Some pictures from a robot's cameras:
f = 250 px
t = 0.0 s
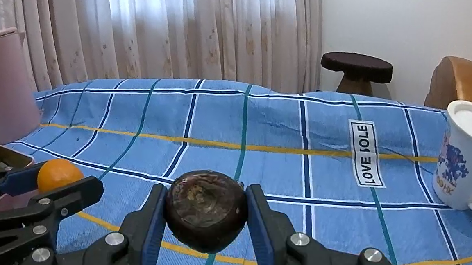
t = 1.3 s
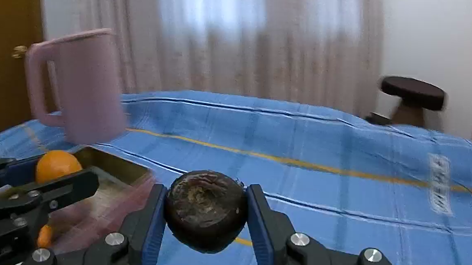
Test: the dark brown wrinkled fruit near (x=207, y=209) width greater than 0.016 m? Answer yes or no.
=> Yes
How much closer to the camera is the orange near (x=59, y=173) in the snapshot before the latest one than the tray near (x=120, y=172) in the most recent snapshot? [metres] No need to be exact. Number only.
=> 0.17
